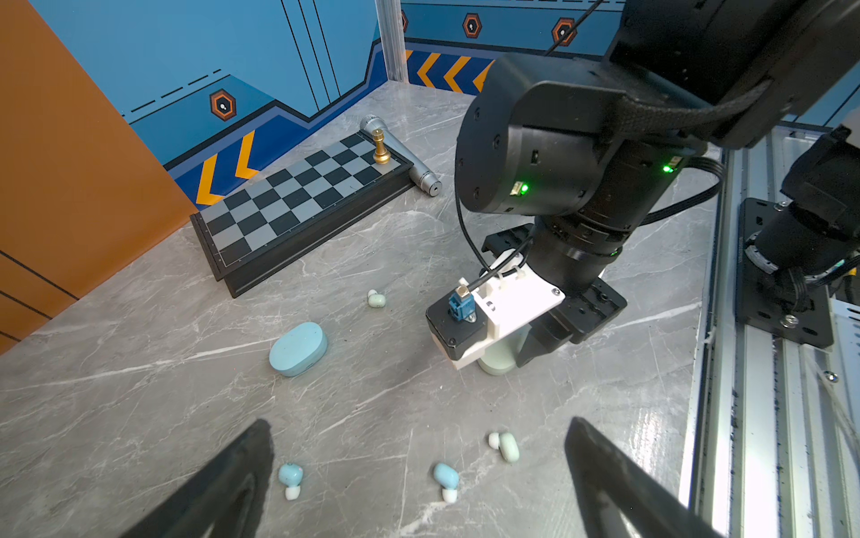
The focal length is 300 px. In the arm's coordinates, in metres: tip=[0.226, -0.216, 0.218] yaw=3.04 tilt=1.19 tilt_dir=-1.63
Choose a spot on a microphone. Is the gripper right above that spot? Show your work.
Microphone: pixel (422, 176)
Where the gripper would land: (443, 505)
Error right in the picture ≈ -0.006 m
Error up in the picture ≈ 0.386 m
Picture right, in the arm's axes = (cos(yaw), sin(yaw)) = (cos(3.04), sin(3.04)) = (-0.995, 0.101)
Picture up, in the arm's axes = (-sin(yaw), cos(yaw)) = (-0.101, -0.995)
Move = error right × picture right + error up × picture up = -0.006 × (-0.995, 0.101) + 0.386 × (-0.101, -0.995) = (-0.033, -0.385) m
New position = tip + move = (0.226, -0.216) + (-0.033, -0.385) = (0.193, -0.601) m
Length of the move = √((-0.033)² + (-0.385)²) = 0.386 m
Lined up (within 0.02 m)? 0.386 ≥ 0.02, so no
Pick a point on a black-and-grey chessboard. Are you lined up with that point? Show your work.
Black-and-grey chessboard: pixel (273, 221)
Where the gripper would land: (443, 505)
Error right in the picture ≈ -0.222 m
Error up in the picture ≈ 0.308 m
Picture right, in the arm's axes = (cos(yaw), sin(yaw)) = (cos(3.04), sin(3.04)) = (-0.995, 0.101)
Picture up, in the arm's axes = (-sin(yaw), cos(yaw)) = (-0.101, -0.995)
Move = error right × picture right + error up × picture up = -0.222 × (-0.995, 0.101) + 0.308 × (-0.101, -0.995) = (0.190, -0.329) m
New position = tip + move = (0.226, -0.216) + (0.190, -0.329) = (0.416, -0.545) m
Length of the move = √(0.190² + (-0.329)²) = 0.380 m
Lined up (within 0.02 m)? 0.380 ≥ 0.02, so no
